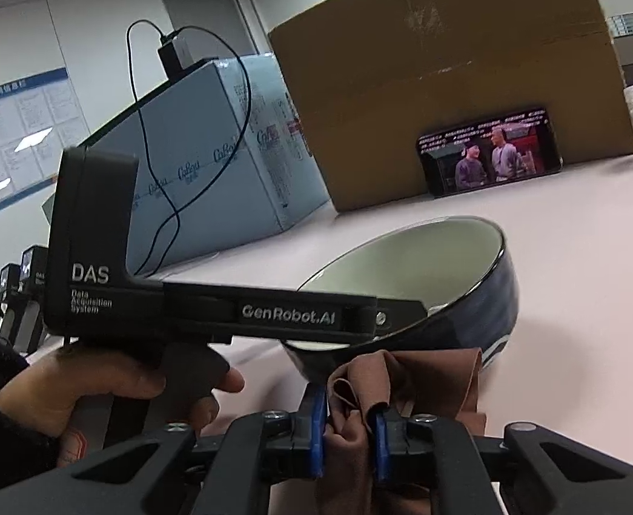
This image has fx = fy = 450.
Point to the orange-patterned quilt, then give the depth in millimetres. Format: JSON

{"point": null, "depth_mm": null}

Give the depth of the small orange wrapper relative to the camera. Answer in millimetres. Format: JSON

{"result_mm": null}

